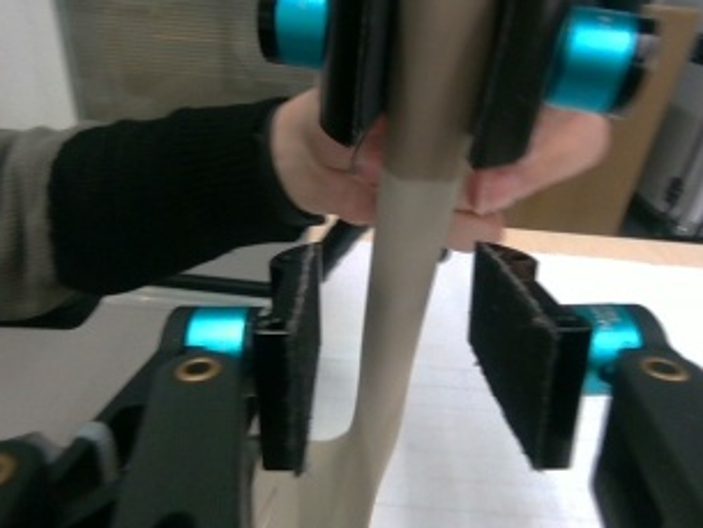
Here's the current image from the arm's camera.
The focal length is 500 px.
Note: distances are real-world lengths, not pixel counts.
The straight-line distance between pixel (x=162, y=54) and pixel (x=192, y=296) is 1.1 metres.
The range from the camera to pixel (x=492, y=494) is 0.3 metres.
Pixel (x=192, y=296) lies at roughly 1.5 metres from the camera.
